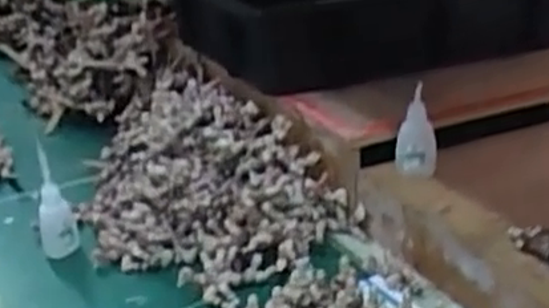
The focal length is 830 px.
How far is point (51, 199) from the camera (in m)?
0.747
